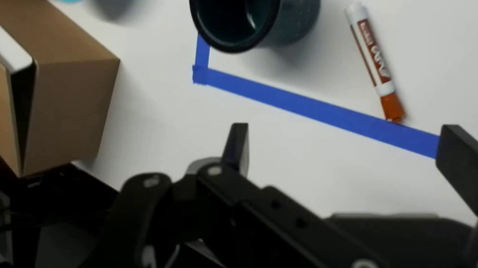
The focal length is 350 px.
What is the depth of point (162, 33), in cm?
50.6
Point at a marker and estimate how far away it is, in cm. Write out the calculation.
Position in the image: (356, 15)
Endpoints: (352, 4), (398, 122)
Size in the image = sqrt((398 - 352)**2 + (122 - 4)**2) = 127 px
Actual size ~ 12.5 cm
Distance = focal length * actual size / size in the image = 350 * 12.5 / 127 = 34.4 cm
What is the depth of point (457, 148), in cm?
14.2
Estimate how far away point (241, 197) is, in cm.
9.5
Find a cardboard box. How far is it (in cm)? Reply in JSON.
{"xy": [35, 108], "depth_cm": 49.5}
